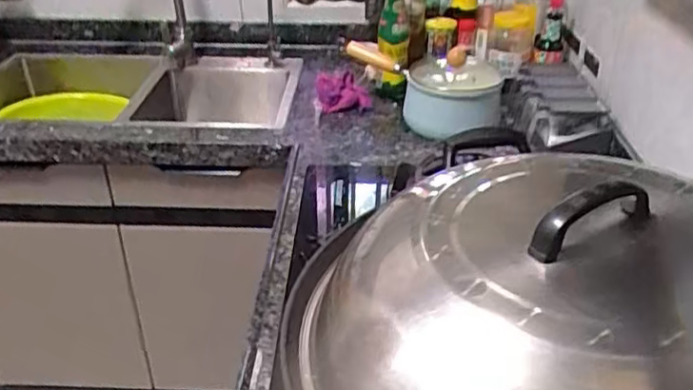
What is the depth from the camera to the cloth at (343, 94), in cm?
145.0
